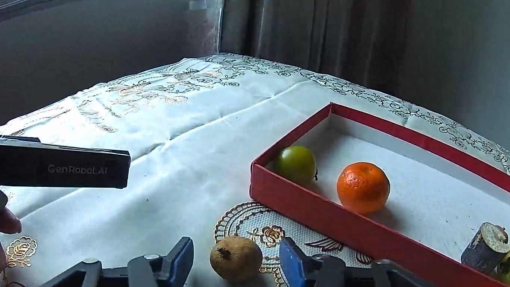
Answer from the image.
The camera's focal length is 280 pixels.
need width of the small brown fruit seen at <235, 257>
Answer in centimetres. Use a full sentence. Measured across, the small brown fruit seen at <235, 257> comes to 3.0 cm.
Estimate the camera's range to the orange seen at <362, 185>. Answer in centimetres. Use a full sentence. Relative to the camera, the orange seen at <362, 185> sits at a depth of 19.6 cm.
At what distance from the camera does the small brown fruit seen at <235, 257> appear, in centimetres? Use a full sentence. From the lens, the small brown fruit seen at <235, 257> is about 15.3 cm away.
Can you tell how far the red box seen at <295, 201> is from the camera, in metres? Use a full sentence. The red box seen at <295, 201> has a depth from the camera of 0.195 m.
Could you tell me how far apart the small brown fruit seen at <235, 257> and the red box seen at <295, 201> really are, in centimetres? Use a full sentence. The straight-line distance between the small brown fruit seen at <235, 257> and the red box seen at <295, 201> is 6.6 cm.
